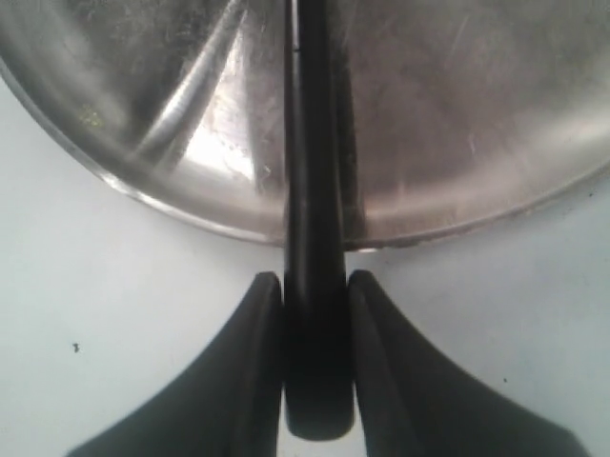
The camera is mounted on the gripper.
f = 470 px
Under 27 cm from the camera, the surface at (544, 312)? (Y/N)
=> Y
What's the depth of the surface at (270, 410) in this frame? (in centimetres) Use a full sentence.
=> From the viewpoint of this photo, the surface at (270, 410) is 10.0 cm away.
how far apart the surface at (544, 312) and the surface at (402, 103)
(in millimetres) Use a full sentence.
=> From the surface at (544, 312) to the surface at (402, 103) it is 80 mm.
